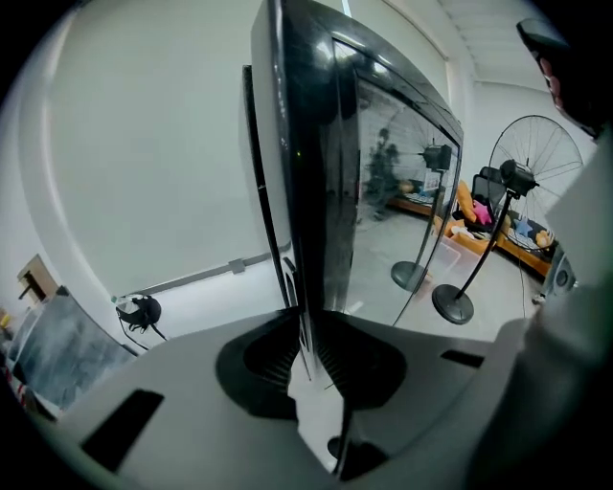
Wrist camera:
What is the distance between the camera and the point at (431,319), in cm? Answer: 80.2 centimeters
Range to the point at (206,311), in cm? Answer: 60.7 centimeters
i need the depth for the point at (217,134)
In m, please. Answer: 0.448 meters
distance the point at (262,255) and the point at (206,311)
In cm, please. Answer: 44.3 centimeters
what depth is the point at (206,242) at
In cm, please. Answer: 64.5 centimeters
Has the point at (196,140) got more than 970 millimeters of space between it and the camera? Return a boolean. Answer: false
